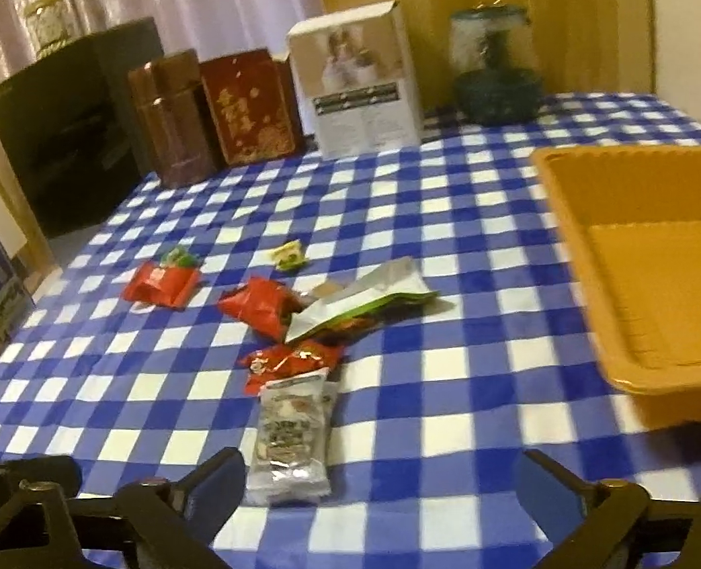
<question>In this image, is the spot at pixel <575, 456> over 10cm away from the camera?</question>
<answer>yes</answer>
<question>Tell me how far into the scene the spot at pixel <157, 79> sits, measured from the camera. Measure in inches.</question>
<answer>Maybe 24.8in.</answer>
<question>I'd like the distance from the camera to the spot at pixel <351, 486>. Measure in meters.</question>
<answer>Approximately 0.247m.</answer>
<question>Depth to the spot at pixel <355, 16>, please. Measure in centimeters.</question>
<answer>55.9cm, roughly.</answer>
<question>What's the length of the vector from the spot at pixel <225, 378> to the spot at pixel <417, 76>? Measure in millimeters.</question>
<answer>About 566mm apart.</answer>
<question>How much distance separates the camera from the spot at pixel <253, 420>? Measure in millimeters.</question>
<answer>Approximately 303mm.</answer>
